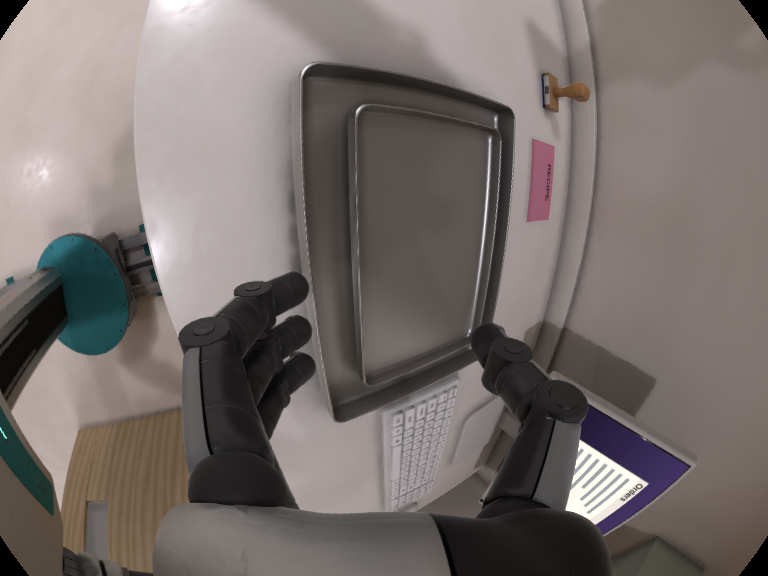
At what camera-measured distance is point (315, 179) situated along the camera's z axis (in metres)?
0.20

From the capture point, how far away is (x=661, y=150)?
0.781 ft

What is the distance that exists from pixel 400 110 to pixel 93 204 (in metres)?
1.19

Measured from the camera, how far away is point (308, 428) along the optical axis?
30.0cm

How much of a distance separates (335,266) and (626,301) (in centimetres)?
50.4

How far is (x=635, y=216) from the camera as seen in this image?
320mm

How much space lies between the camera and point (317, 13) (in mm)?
141

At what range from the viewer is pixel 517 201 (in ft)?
1.13

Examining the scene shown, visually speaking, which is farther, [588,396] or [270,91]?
[588,396]

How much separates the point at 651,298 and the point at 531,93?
1.289 ft

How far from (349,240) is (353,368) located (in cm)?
14.4

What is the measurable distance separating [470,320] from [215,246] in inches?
12.63

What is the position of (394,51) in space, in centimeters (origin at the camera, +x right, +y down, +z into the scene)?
(1.0, -21.6, 18.6)

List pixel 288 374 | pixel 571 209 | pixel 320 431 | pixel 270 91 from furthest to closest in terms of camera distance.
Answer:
pixel 571 209 → pixel 320 431 → pixel 270 91 → pixel 288 374

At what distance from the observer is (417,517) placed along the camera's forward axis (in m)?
0.03

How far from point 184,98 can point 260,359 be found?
0.625 feet

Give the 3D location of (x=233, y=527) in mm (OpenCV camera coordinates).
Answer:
(-19, 31, 22)

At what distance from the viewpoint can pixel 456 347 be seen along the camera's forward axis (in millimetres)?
356

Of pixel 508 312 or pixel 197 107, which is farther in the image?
pixel 508 312

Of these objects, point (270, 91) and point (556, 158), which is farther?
point (556, 158)

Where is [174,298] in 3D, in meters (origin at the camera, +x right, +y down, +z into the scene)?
(-0.168, 0.008, 0.176)

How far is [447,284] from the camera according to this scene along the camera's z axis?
31.8 centimetres

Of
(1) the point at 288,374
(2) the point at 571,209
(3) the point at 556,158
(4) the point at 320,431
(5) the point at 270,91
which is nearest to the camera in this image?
(1) the point at 288,374
